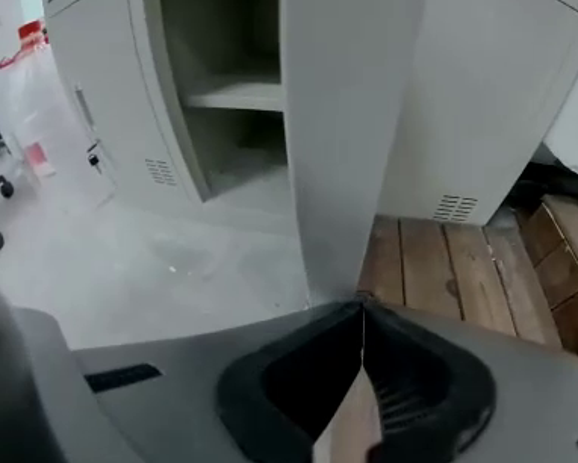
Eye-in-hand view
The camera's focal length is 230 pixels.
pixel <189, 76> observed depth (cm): 36.4
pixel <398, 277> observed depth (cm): 32.0
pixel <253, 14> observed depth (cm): 44.5
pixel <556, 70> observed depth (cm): 10.4
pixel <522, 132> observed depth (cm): 18.3
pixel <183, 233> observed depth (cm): 56.3
